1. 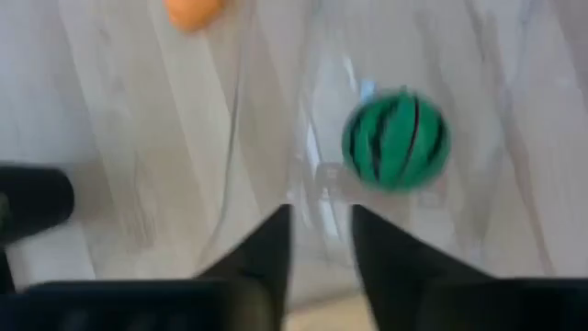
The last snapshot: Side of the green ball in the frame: right.
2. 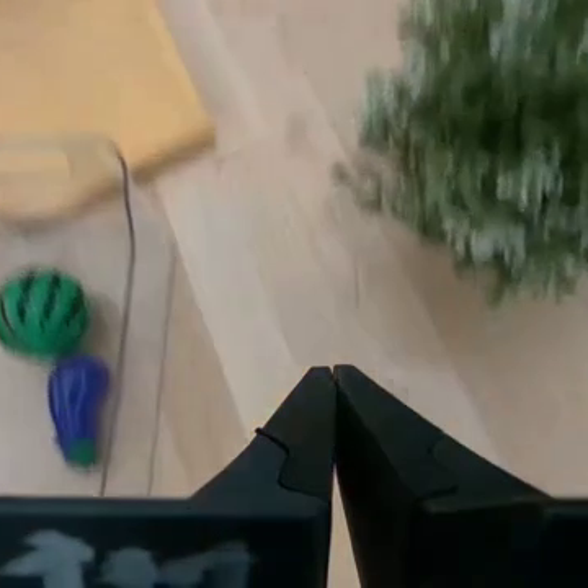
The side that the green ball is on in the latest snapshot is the left.
